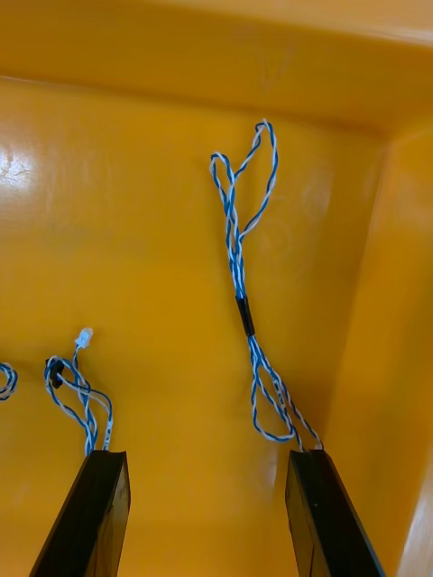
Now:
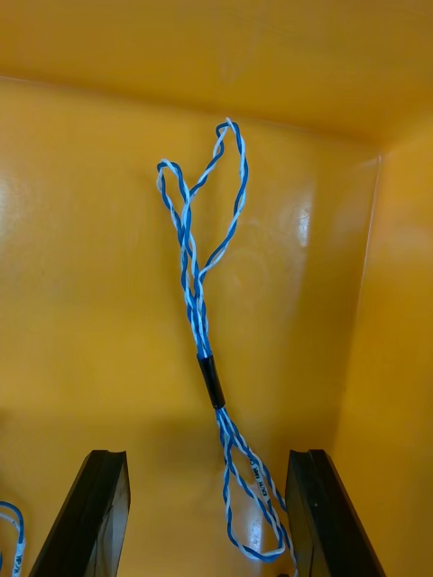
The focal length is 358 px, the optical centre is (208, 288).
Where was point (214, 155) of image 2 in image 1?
[252, 146]
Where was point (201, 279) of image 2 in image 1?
[240, 240]
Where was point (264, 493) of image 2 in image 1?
[282, 402]
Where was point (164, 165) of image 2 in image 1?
[216, 156]
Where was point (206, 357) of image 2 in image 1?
[242, 298]
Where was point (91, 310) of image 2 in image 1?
[160, 261]
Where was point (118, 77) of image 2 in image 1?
[185, 91]
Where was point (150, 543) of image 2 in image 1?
[197, 430]
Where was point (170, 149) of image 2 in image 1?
[220, 142]
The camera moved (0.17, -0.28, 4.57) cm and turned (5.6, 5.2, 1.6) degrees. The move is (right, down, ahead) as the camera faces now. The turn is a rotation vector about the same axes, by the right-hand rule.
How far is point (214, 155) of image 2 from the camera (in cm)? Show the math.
Match in image 1: (252, 146)
Lens distortion: small
Without the rotation = (252, 146) rotated by (-5.6, -5.2, -1.6) degrees = (215, 185)
Disparity in y = 185 - 155 = 30 px
Pixels from centre = 185 - 288 = -103 px
Depth = (focal length · move down - pixels from centre · move ahead) / disparity = (358 · (-0.28) - (-103) · 4.57) / 30 = (-100.24 - (-470.71)) / 30 = 370.47 / 30 = 12.3 cm
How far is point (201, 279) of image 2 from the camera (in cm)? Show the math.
Match in image 1: (240, 240)
Lens distortion: small
Without the rotation = (240, 240) rotated by (-5.6, -5.2, -1.6) degrees = (206, 275)
Disparity in x = 206 - 201 = 5 px, too small to triangulate
Depth by eye ≈ 12.4 cm
